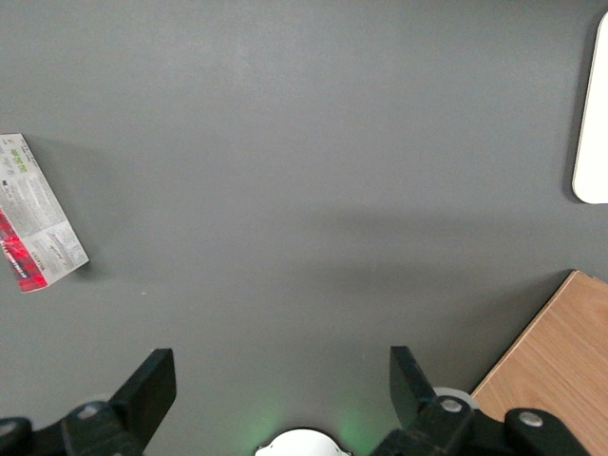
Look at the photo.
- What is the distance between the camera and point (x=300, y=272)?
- About 60.0 centimeters from the camera.
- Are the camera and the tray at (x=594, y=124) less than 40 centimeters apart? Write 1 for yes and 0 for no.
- 0
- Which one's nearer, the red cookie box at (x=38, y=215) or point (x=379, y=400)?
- The red cookie box at (x=38, y=215) is nearer.
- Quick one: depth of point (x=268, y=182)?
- Estimated at 55.7 centimeters.
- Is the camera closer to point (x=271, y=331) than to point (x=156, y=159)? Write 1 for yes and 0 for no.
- 0
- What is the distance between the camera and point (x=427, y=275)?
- Looks like 59.4 centimeters.
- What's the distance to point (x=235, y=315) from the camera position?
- Around 62.9 centimeters.
